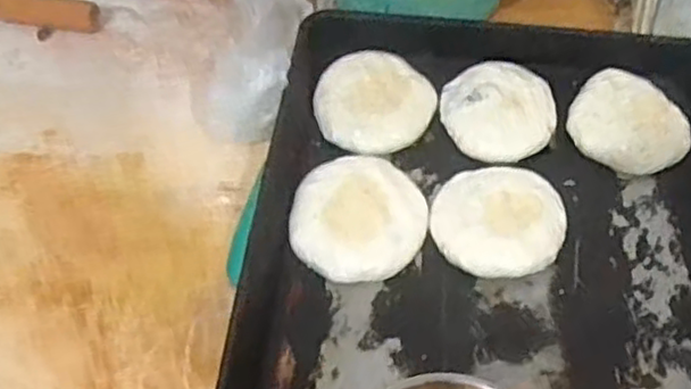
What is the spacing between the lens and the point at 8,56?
2.624 ft

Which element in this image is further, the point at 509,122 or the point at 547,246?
the point at 509,122

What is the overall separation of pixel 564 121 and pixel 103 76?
44.8cm

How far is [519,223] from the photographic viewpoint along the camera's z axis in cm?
60.0

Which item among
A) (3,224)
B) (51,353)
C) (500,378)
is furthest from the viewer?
(3,224)

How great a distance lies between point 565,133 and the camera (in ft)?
2.23

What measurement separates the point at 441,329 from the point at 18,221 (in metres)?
0.37

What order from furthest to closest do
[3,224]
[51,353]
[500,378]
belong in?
[3,224]
[51,353]
[500,378]

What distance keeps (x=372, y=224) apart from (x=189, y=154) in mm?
199

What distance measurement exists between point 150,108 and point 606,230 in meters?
0.44

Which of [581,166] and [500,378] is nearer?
[500,378]

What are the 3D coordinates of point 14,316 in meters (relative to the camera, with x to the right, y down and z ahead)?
(-0.255, 0.096, 0.632)

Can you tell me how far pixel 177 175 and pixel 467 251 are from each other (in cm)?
27.0

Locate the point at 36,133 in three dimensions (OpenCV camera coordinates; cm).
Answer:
(-27.9, -5.6, 74.1)

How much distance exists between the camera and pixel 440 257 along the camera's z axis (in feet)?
2.01

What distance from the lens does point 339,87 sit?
2.291ft

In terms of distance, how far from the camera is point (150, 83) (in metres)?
0.76

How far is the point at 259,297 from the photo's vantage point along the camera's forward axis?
571 millimetres

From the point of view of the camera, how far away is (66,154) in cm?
72.0

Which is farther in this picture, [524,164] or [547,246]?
[524,164]

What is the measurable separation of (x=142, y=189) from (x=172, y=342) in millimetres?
155

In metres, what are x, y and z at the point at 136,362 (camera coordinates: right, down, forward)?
(-0.153, 0.126, 0.591)

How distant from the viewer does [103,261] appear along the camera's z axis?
654mm
